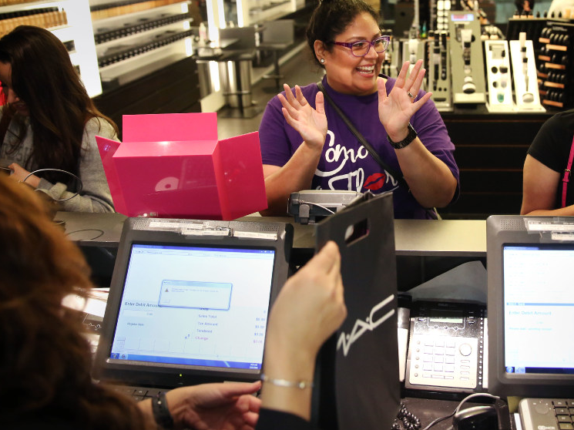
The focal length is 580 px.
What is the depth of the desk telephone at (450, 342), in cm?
141.0
